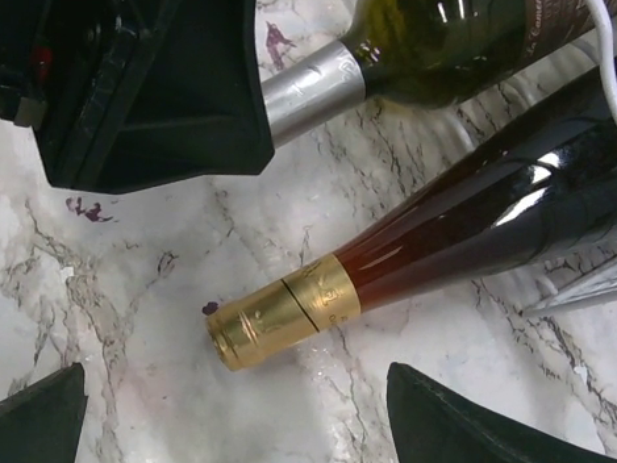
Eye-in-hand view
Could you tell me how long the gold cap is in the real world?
About 6.2 cm.

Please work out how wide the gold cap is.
About 2.6 cm.

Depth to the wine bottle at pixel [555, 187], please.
About 20.5 cm.

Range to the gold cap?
About 21.3 cm.

